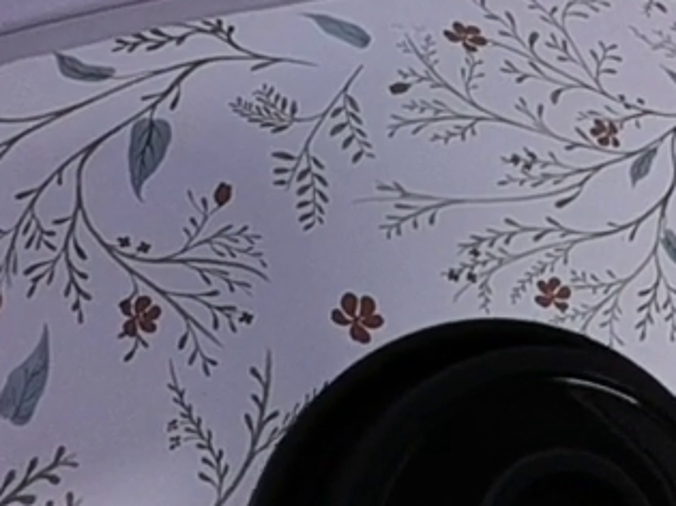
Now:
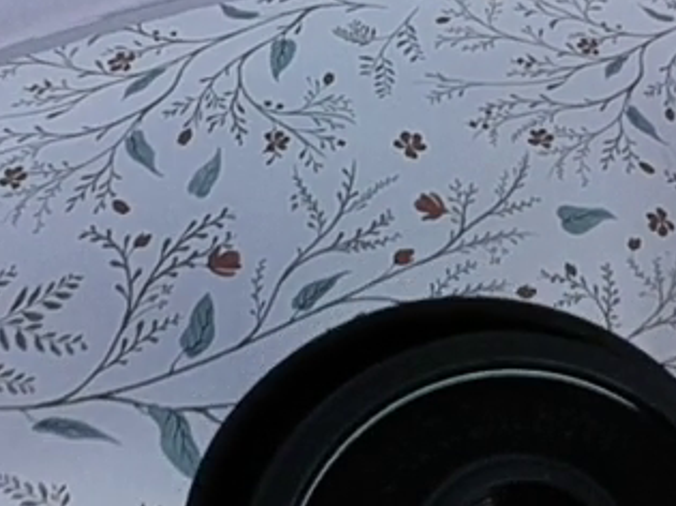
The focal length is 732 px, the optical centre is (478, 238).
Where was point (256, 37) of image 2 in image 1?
[108, 115]
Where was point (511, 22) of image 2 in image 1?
[499, 93]
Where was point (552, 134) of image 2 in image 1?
[568, 285]
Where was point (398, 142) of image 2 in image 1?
[338, 314]
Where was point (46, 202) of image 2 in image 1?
out of view
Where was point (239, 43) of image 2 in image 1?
[81, 126]
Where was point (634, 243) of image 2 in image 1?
out of view
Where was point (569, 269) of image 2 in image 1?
out of view
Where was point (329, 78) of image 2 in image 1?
[224, 193]
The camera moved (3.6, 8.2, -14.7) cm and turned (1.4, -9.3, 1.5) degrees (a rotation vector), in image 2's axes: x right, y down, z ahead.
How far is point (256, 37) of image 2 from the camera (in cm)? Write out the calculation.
Match in image 1: (108, 115)
Lens distortion: too large to triangulate
Depth by eye ≈ 40.3 cm
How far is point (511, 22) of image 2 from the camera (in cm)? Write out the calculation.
Match in image 1: (499, 93)
Lens distortion: too large to triangulate
Depth by eye ≈ 45.2 cm
